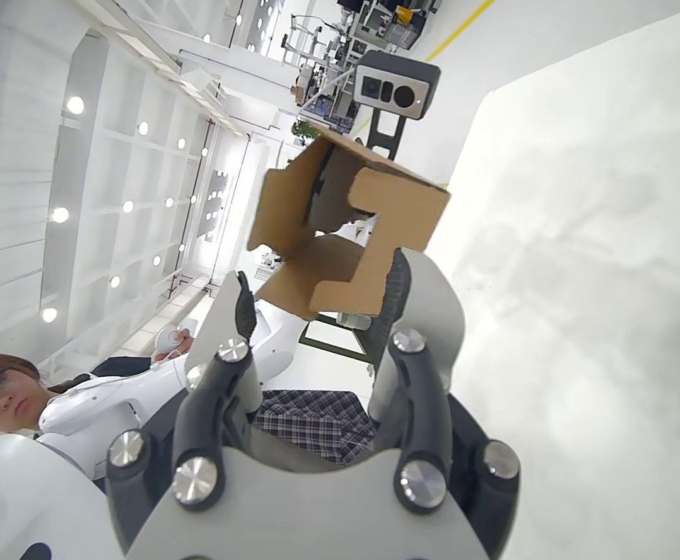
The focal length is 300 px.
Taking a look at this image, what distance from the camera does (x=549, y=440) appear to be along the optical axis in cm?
30.5

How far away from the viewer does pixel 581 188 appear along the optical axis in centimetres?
33.8

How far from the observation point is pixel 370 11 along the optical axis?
357.8 centimetres

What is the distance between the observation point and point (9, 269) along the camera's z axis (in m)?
3.326

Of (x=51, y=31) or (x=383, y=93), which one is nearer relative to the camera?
(x=383, y=93)

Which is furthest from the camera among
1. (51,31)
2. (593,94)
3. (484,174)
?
(51,31)

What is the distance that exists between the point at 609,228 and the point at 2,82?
5.014 metres

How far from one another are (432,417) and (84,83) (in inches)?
221.78

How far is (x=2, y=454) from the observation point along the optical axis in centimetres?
27.2

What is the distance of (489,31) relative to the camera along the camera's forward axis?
6.598 feet

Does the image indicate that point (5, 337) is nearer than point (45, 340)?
Yes

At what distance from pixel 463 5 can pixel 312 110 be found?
3.628 meters

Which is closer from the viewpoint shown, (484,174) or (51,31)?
(484,174)

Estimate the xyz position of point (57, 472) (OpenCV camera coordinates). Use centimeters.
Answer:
(-30.5, 20.9, 28.7)

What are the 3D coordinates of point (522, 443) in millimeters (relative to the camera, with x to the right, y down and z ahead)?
(200, 180, 334)

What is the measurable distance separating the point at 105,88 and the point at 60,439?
5.518 m

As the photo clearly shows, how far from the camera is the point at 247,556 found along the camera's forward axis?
4.8 cm

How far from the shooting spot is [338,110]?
5.627 meters

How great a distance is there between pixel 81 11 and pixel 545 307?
5567mm

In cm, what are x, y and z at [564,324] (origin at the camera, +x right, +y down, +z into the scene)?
(23.5, 4.7, 32.0)

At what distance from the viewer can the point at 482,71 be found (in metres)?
1.994

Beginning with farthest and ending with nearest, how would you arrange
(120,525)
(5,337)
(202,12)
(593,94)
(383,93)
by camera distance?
(202,12)
(5,337)
(593,94)
(383,93)
(120,525)

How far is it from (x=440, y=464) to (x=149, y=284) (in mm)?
7505
